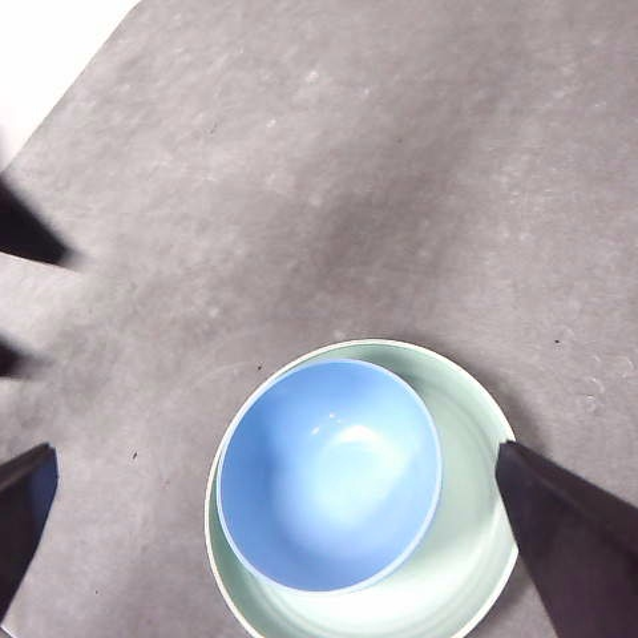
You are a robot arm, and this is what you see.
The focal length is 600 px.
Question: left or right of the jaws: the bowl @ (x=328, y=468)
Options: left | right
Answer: right

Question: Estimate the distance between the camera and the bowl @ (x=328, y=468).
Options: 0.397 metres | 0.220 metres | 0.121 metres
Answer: 0.397 metres

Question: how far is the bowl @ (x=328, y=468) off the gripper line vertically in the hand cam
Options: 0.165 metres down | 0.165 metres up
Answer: 0.165 metres down

